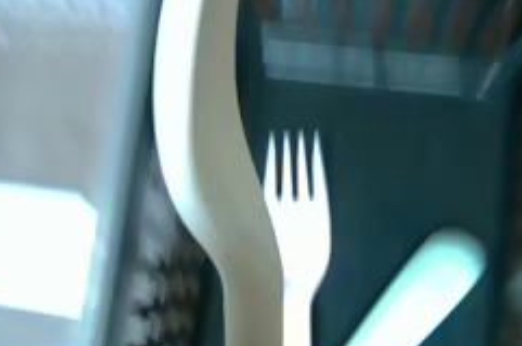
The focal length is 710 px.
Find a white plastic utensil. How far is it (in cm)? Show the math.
Pixel: (436, 280)
Edges: (375, 303), (422, 342)
Size in the image = √((422 − 375)² + (342 − 303)²) = 61 px
True size ≈ 2.1 cm
Depth = focal length × true size ÷ size in the image = 710 × 2.1 ÷ 61 = 24.4 cm
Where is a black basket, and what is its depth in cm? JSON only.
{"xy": [427, 48], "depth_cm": 24.8}
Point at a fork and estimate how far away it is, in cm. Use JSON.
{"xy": [297, 208], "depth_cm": 26.6}
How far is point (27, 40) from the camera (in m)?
0.295
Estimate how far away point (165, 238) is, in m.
0.226
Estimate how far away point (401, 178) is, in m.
0.261
